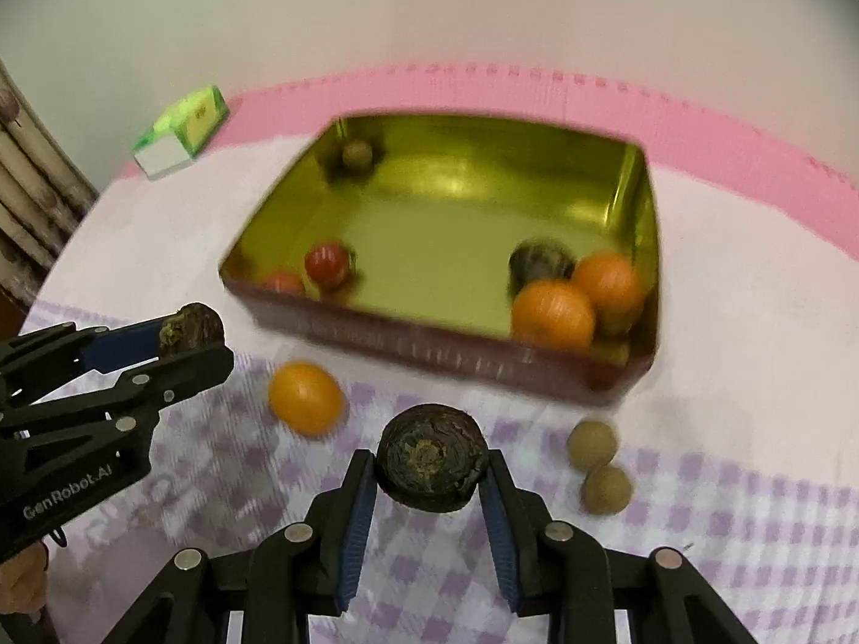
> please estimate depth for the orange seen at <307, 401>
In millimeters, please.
Roughly 177 mm.
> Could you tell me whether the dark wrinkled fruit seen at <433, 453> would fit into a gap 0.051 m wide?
Yes.
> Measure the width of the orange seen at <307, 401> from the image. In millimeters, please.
Roughly 41 mm.
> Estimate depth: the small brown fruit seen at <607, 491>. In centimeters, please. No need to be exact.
Roughly 14 cm.
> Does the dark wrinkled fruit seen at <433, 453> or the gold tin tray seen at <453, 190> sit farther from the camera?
The gold tin tray.
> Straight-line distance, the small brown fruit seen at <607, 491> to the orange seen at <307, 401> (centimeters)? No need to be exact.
Roughly 14 cm.
